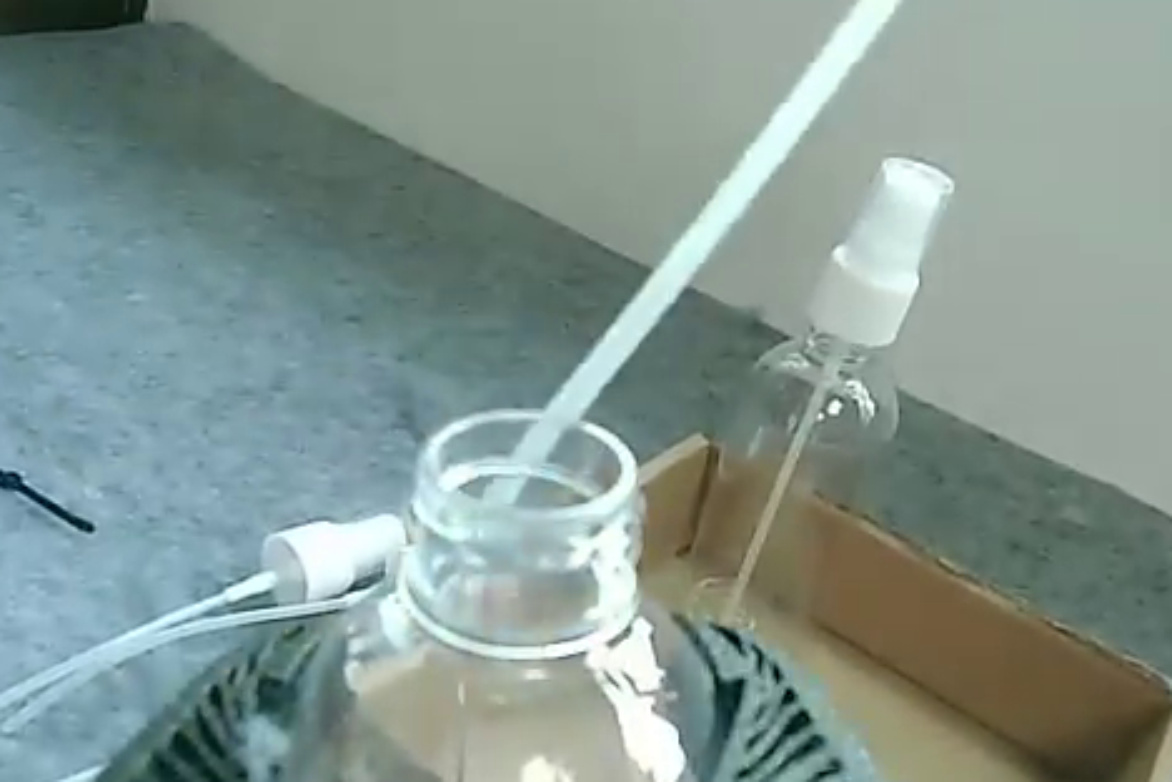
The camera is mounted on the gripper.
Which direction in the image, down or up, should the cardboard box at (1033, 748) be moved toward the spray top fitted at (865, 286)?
Up
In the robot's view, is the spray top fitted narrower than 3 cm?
Yep
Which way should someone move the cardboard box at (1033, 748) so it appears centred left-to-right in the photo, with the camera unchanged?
Left
